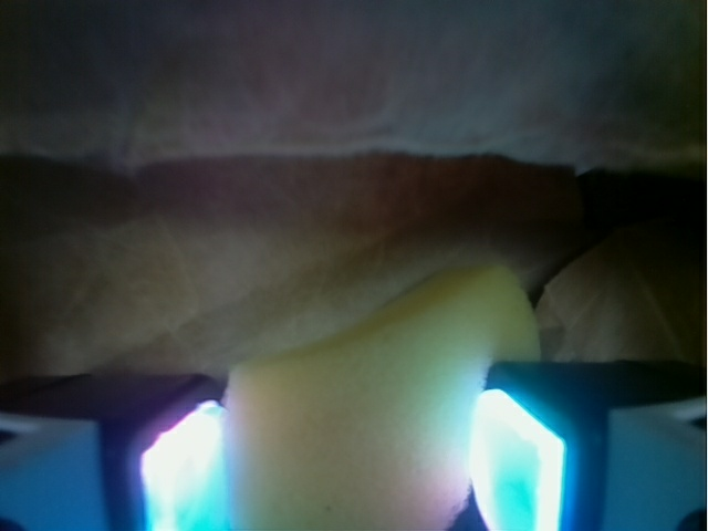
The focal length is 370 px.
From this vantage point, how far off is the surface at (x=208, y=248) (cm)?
Around 7.7 cm
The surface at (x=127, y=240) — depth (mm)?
Around 76 mm
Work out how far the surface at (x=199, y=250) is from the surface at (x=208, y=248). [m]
Around 0.002 m
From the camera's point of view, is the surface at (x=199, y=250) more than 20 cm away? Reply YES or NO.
NO
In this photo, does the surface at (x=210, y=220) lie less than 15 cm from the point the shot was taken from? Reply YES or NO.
YES
